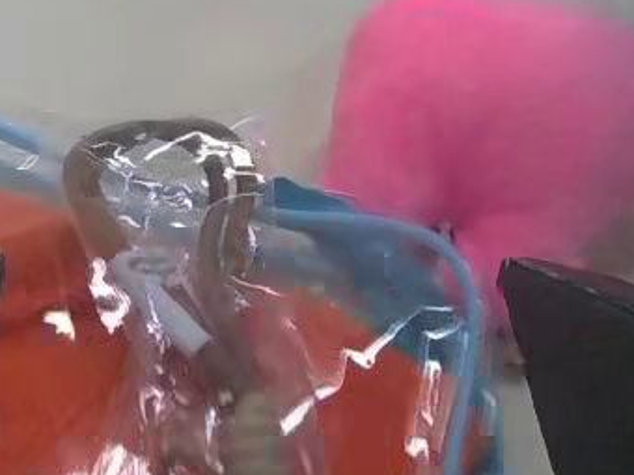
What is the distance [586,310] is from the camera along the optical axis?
0.287ft

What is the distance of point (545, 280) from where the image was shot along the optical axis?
98 millimetres

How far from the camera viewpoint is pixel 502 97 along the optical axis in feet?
0.623

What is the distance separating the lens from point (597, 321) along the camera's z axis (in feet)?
0.278

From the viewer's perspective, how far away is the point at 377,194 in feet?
0.632

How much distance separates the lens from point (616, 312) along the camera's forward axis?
82 mm

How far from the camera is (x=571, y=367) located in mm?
90

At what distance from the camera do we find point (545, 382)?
9.6cm
